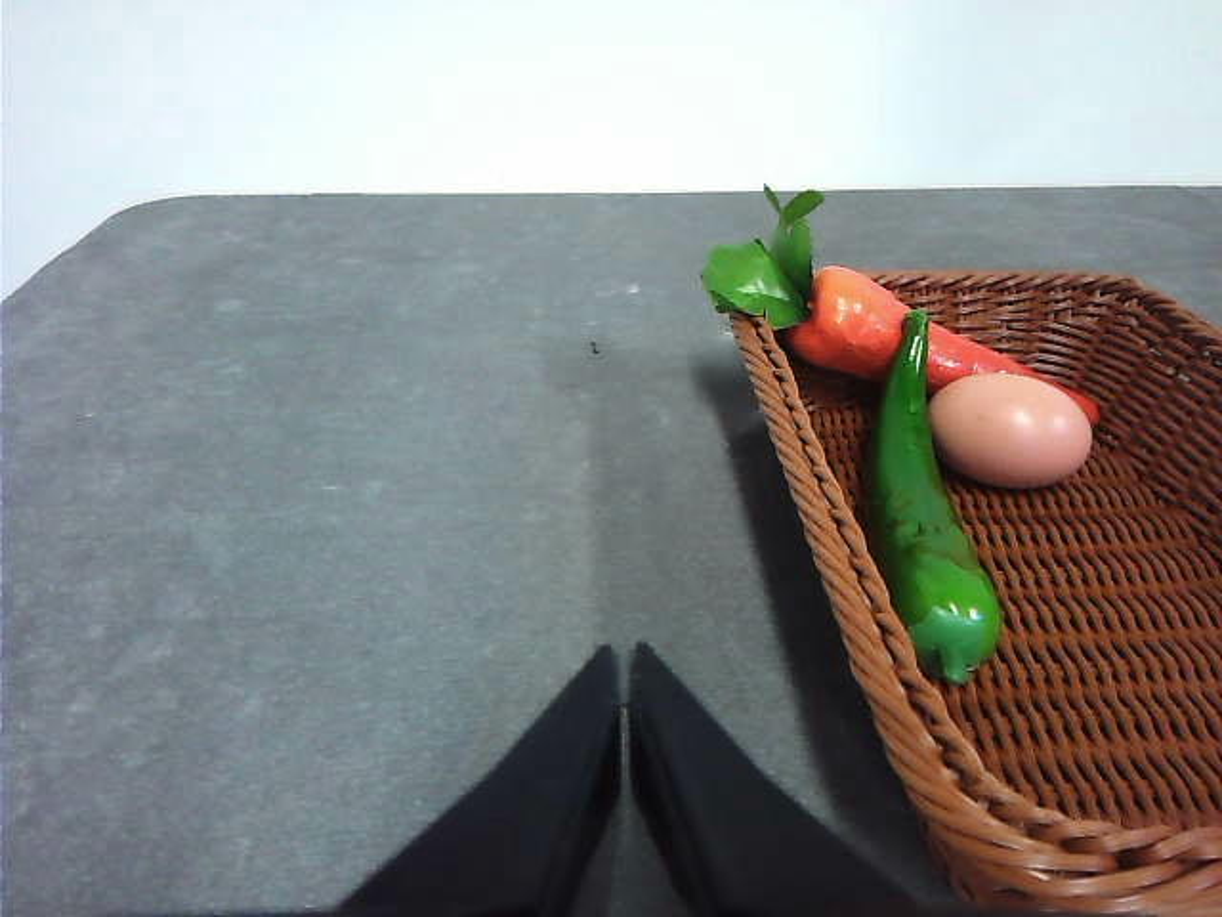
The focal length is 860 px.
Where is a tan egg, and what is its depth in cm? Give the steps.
Pixel: (1007, 428)
Opposite edges: (1011, 373), (1011, 488)
Apparent span = 488 - 373 = 115 px
Actual span ≈ 4.5 cm
Depth = focal length * actual span / apparent span = 860 * 4.5 / 115 = 33.7 cm
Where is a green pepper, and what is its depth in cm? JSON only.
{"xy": [927, 526], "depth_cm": 28.0}
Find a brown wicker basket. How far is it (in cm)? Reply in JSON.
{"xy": [1070, 765], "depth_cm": 24.1}
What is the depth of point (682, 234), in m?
0.637
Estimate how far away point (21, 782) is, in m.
0.244
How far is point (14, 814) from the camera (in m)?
0.235
